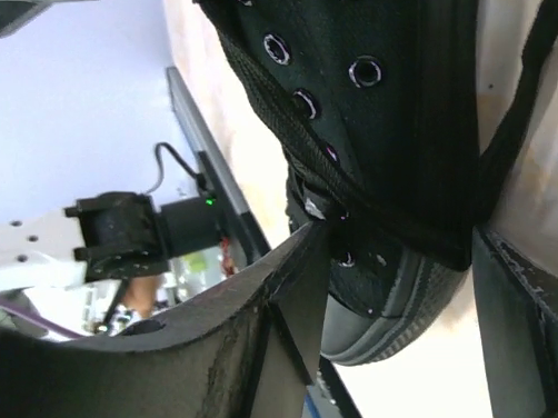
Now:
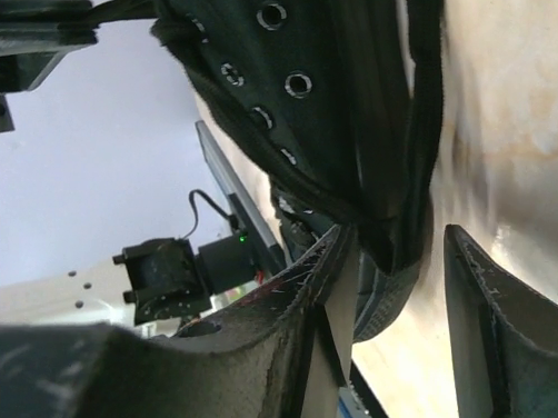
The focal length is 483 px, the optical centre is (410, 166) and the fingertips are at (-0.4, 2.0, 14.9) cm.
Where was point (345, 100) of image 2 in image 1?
[416, 99]
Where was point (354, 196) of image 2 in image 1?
[412, 211]
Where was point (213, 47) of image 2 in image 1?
[260, 12]
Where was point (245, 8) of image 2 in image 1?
out of view
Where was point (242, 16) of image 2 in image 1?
out of view
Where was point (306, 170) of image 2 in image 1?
[352, 173]
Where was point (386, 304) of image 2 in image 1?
[413, 328]
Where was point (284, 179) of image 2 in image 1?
[321, 179]
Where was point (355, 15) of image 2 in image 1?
out of view
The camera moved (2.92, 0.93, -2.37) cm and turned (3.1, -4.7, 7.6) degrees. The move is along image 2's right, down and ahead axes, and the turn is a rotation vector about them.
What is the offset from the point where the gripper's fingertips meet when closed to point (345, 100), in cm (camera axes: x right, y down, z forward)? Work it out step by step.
Match in image 1: (416, 99)
Lens distortion: small
With the camera's turn undone = (416, 99) rotated by (-3.1, 4.7, -7.6) degrees = (448, 122)
Disparity in x = 448 − 345 = 103 px
Pixels from centre = 448 − 410 = 38 px
Depth = (focal length × move right − pixels from centre × move ahead) ÷ disparity = (483 × 2.92 − 38 × (-2.37)) ÷ 103 = (1410.36 − (-90.06)) ÷ 103 = 1500.42 ÷ 103 = 14.6 cm
Right of the camera = (x − centre x) × depth ÷ focal length = (345 − 410) × 14.6 ÷ 483 = -2.0 cm
Down from the camera = (y − centre y) × depth ÷ focal length = (100 − 166) × 14.6 ÷ 483 = -2.0 cm
Offset = (right, down, depth) − fingertips = (-2.0, -2.0, 14.6) − (-0.4, 2.0, 14.9) = (-1.6, -4.0, -0.3) cm
Between the fingers? no
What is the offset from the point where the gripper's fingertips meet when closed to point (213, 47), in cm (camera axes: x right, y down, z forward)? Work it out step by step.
Match in image 1: (260, 12)
Lens distortion: small
With the camera's turn undone = (260, 12) rotated by (-3.1, 4.7, -7.6) degrees = (288, 61)
Disparity in x = 288 − 213 = 75 px
Pixels from centre = 288 − 410 = -122 px
Depth = (focal length × move right − pixels from centre × move ahead) ÷ disparity = (483 × 2.92 − (-122) × (-2.37)) ÷ 75 = (1410.36 − 289.14) ÷ 75 = 1121.22 ÷ 75 = 14.9 cm
Right of the camera = (x − centre x) × depth ÷ focal length = (213 − 410) × 14.9 ÷ 483 = -6.1 cm
Down from the camera = (y − centre y) × depth ÷ focal length = (47 − 166) × 14.9 ÷ 483 = -3.7 cm
Offset = (right, down, depth) − fingertips = (-6.1, -3.7, 14.9) − (-0.4, 2.0, 14.9) = (-5.7, -5.7, 0.0) cm
Between the fingers? no
